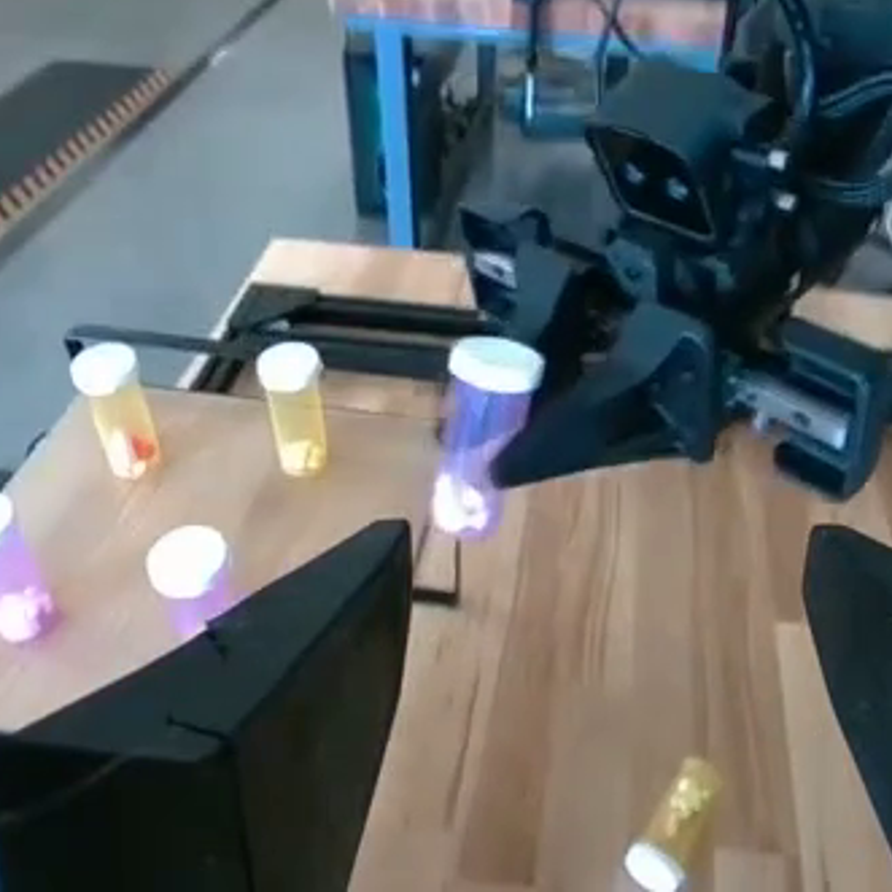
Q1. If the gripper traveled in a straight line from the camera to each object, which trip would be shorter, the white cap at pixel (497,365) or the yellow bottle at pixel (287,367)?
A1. the white cap

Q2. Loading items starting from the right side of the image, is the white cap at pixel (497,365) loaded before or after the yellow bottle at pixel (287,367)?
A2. before

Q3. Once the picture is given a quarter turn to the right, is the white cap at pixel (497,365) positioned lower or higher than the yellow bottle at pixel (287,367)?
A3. lower

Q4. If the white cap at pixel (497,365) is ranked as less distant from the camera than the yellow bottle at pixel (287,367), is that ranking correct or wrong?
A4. correct

